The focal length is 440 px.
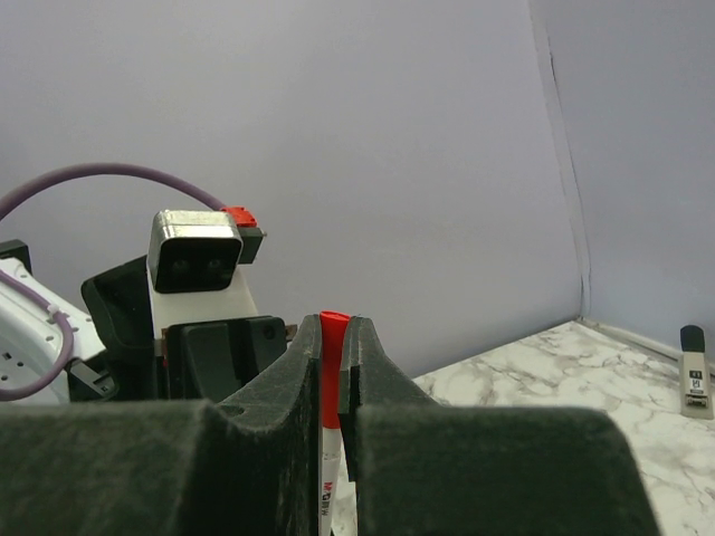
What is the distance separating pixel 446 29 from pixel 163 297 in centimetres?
67.4

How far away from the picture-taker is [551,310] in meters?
0.88

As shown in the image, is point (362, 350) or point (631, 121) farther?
point (631, 121)

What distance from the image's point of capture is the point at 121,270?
27.7 cm

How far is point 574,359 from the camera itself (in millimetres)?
735

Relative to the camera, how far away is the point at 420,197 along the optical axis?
0.76 meters

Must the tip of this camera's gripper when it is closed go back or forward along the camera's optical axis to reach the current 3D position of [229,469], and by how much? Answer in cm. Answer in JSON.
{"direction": "back", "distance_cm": 11.2}

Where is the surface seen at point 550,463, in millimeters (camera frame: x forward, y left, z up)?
(32, -14, -14)

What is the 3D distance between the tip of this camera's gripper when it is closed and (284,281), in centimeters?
59.6

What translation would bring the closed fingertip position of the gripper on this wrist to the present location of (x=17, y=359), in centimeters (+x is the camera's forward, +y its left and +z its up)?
(23.8, 29.8, -6.1)

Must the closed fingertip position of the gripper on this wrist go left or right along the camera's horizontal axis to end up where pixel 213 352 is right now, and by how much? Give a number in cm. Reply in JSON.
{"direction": "left", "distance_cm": 6.6}

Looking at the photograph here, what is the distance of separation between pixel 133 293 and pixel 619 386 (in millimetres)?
655

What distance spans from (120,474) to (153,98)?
705 mm

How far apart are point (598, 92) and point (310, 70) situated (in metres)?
0.46

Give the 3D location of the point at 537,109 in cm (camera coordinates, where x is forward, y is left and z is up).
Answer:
(78.3, -32.0, 28.7)

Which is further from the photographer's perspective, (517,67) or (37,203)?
(517,67)

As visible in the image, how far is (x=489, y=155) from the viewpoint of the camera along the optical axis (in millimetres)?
777

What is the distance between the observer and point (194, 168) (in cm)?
65.8

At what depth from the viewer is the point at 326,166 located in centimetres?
70.9

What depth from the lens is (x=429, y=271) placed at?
2.605 feet

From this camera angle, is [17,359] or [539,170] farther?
[539,170]

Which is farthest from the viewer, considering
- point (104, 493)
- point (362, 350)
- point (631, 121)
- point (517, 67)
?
point (517, 67)

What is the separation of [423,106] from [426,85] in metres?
0.03

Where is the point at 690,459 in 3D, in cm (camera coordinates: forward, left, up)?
(49.0, -37.4, -21.4)

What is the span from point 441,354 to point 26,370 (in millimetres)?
641

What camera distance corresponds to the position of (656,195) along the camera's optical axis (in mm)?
652

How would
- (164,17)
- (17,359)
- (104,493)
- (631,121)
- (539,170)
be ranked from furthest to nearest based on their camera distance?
(539,170) > (631,121) > (164,17) > (17,359) > (104,493)
